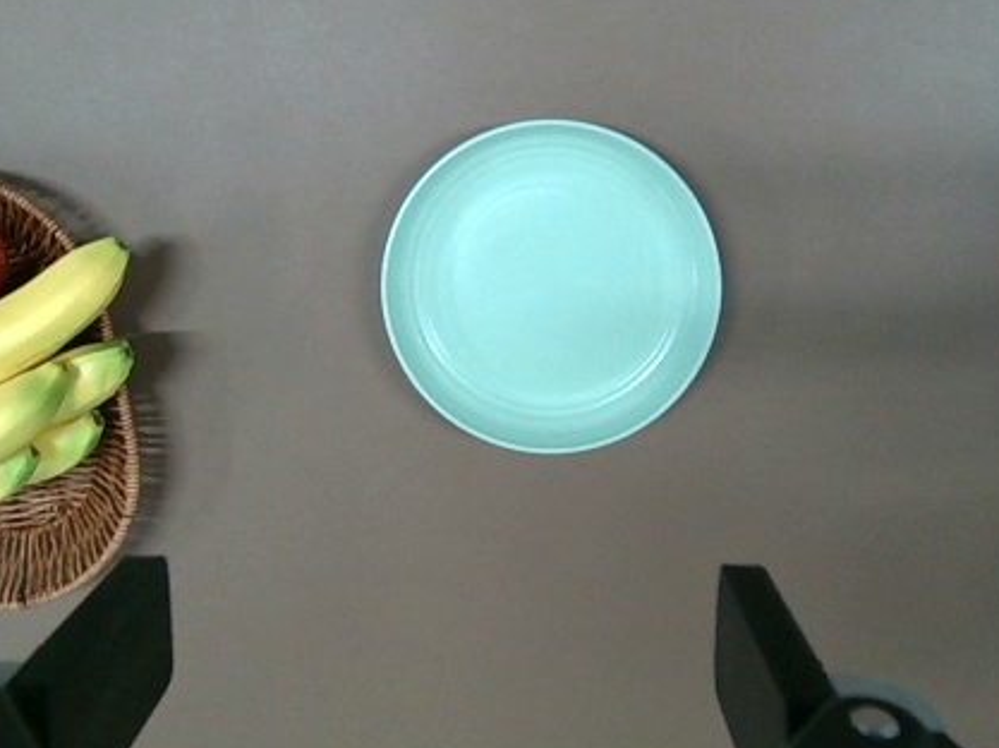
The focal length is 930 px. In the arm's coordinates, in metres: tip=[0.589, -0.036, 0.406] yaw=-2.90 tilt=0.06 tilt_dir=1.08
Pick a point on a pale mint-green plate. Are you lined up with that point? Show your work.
Pale mint-green plate: at (549, 284)
Where the gripper would land: (512, 282)
Offset right in the image ~ 0.023 m
Offset up in the image ~ 0.000 m
Image right, in the arm's axes = (cos(yaw), sin(yaw)) = (cos(-2.90), sin(-2.90)) = (-0.971, -0.239)
Image up, in the arm's axes = (-sin(yaw), cos(yaw)) = (0.239, -0.971)
Move = offset right * image right + offset up * image up = 0.023 * (-0.971, -0.239) + 0.000 * (0.239, -0.971) = (-0.022, -0.005) m
Goal = tip + move = (0.589, -0.036) + (-0.022, -0.005) = (0.567, -0.041) m
Distance to move = sqrt((-0.022)**2 + (-0.005)**2) = 0.023 m
Lined up (within 0.02 m)? 0.023 >= 0.02, so no
